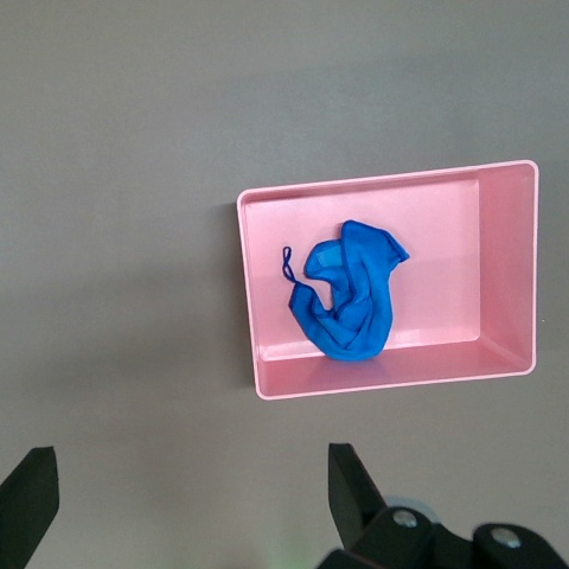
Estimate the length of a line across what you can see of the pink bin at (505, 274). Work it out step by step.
Actual span ~ 25.8 cm
Opposite edges: (385, 176), (407, 384)
Span in the image = sqrt((407 - 385)**2 + (384 - 176)**2) = 209 px
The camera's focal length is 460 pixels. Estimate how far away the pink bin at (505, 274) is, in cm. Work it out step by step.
Depth = focal length * actual span / span in the image = 460 * 25.8 / 209 = 56.8 cm
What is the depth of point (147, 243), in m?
0.60
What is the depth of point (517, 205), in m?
0.52
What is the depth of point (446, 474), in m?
0.66
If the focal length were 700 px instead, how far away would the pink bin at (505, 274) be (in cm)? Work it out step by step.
Depth = focal length * actual span / span in the image = 700 * 25.8 / 209 = 86.4 cm
